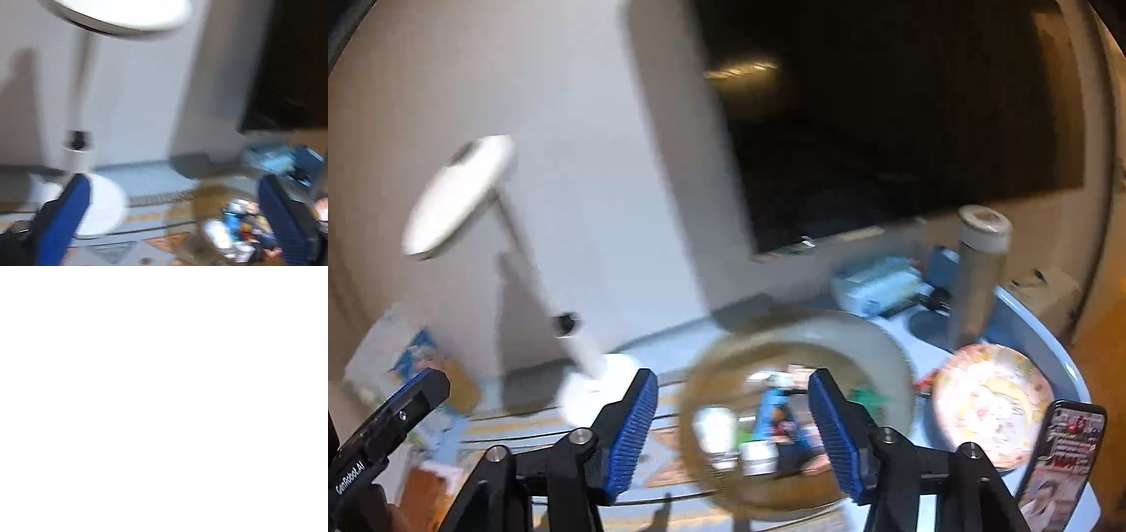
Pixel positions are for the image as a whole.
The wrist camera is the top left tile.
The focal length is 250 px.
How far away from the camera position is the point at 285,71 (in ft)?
1.43

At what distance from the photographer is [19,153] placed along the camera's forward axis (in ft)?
1.46

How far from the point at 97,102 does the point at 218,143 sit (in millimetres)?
318

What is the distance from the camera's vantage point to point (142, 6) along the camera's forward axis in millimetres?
200

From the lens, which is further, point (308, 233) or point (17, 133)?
point (17, 133)

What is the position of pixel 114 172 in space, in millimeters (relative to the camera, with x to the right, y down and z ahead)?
(-109, 87, 531)

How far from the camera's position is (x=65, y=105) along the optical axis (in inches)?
16.84

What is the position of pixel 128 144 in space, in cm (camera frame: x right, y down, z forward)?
(-7.5, 2.4, 52.0)

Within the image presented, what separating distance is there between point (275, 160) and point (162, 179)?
293 millimetres

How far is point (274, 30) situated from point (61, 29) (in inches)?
14.52

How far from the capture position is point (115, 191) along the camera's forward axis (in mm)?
467

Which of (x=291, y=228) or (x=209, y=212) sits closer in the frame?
(x=291, y=228)

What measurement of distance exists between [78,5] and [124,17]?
0.130 feet

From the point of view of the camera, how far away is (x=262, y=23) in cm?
47.0

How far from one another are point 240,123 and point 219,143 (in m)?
0.15

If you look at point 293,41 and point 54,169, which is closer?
point 293,41

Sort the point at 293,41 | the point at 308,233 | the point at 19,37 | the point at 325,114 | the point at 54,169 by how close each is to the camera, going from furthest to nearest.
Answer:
the point at 325,114
the point at 54,169
the point at 293,41
the point at 19,37
the point at 308,233

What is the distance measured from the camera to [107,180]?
488mm

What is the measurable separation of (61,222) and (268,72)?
43.7 cm

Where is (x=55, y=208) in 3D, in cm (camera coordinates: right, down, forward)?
(-4.1, 3.0, 8.6)

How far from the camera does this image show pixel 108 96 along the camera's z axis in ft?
1.47

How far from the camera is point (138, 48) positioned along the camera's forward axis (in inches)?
16.43

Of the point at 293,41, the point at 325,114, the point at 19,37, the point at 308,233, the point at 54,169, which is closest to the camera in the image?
the point at 308,233
